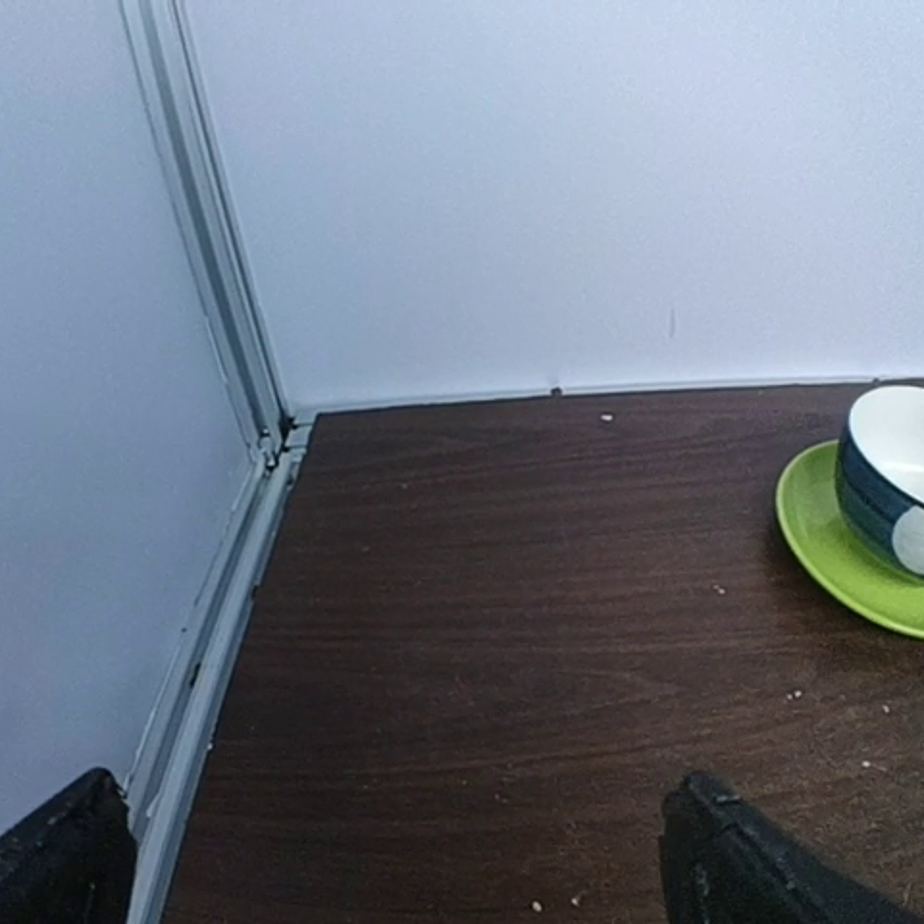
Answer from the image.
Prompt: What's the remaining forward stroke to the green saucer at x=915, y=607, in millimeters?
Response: 129 millimeters ahead.

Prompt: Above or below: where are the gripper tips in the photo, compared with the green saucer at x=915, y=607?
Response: In the photo, the gripper tips are below the green saucer at x=915, y=607.

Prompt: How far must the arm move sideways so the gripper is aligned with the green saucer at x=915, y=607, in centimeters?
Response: 24.7 centimeters right to line up with the green saucer at x=915, y=607.

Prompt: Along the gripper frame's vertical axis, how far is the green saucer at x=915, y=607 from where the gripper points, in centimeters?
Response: The TCP, moving up or down in the gripper frame to center on the green saucer at x=915, y=607, needs to go 6.5 centimeters down.

